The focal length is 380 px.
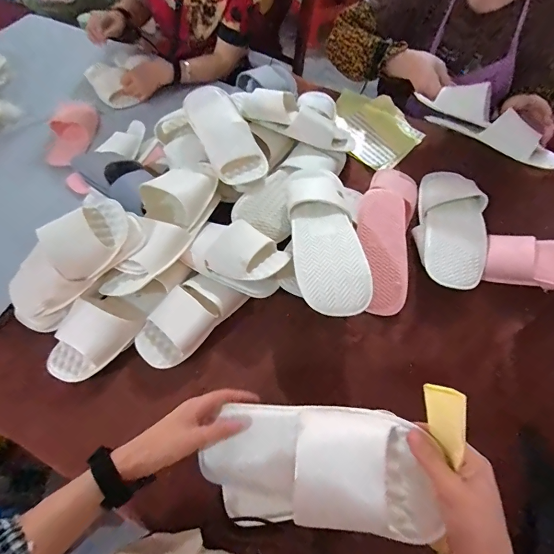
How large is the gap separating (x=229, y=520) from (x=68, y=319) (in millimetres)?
388

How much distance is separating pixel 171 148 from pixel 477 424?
0.794m

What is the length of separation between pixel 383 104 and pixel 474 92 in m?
0.245

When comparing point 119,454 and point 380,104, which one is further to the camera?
point 380,104

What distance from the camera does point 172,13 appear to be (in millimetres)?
1148

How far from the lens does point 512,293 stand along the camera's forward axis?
664 mm

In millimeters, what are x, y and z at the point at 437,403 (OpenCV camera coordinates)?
(151, 119, 358)

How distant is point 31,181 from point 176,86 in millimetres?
492

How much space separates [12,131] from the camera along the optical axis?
0.997 metres

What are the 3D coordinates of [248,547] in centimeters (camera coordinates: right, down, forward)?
(-3.7, 34.1, 48.1)

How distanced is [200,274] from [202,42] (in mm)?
839

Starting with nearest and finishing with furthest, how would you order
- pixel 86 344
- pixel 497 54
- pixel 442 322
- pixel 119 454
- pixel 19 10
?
1. pixel 119 454
2. pixel 86 344
3. pixel 442 322
4. pixel 497 54
5. pixel 19 10

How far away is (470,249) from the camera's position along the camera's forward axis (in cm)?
68.0

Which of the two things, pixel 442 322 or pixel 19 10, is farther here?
pixel 19 10

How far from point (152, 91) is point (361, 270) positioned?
88.7cm

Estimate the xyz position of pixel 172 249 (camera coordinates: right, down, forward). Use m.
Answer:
(-0.177, -0.047, 0.648)

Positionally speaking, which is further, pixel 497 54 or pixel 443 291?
pixel 497 54

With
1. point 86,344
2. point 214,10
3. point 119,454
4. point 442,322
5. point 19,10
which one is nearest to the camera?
point 119,454

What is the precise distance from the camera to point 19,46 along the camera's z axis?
1149 millimetres

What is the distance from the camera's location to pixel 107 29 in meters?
1.065

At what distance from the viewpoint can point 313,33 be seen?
209.7 centimetres

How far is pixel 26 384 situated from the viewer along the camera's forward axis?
613 mm

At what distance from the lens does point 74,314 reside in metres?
0.610
